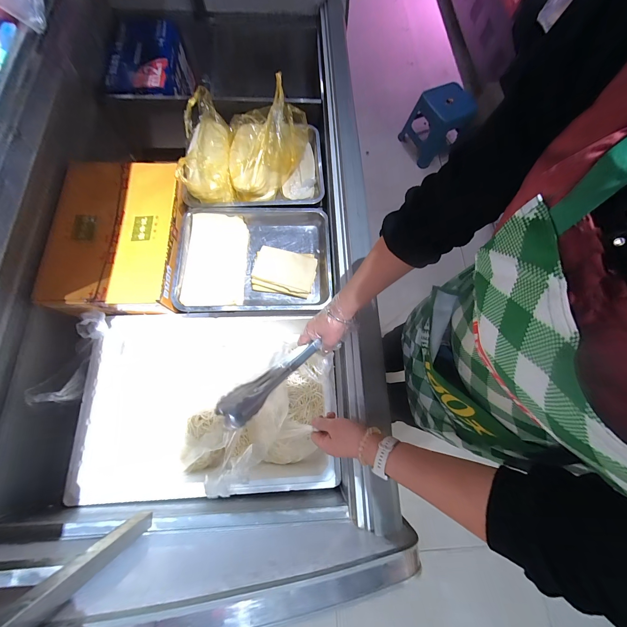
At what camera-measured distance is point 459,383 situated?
0.437m

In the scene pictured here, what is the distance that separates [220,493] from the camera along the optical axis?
1.427 ft

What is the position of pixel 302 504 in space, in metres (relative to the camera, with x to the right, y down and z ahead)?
(-0.023, 0.394, 0.551)

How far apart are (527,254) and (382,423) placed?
0.415m

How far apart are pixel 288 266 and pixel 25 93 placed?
49.0cm

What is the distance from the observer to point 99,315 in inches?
23.23

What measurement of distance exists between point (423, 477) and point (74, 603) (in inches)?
17.72

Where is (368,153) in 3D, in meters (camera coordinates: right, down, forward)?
(0.325, -0.941, 1.577)

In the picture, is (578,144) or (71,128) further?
(71,128)

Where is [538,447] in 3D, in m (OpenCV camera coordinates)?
(0.291, 0.173, 0.347)

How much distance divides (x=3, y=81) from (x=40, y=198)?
0.488 meters

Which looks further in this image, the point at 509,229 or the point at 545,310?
the point at 509,229

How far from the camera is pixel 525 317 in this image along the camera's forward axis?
192mm

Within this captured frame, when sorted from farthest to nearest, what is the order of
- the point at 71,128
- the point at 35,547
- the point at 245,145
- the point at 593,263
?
the point at 71,128, the point at 245,145, the point at 35,547, the point at 593,263

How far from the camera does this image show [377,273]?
1.504ft

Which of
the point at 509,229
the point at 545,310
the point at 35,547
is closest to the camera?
the point at 545,310

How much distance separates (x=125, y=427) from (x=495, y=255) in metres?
0.785

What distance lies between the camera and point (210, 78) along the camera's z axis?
1110 mm

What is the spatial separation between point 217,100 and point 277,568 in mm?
1140

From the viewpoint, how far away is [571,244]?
159 mm

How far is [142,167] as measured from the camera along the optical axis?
70.7 cm

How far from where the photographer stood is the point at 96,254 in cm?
65.1

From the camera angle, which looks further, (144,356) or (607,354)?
(144,356)
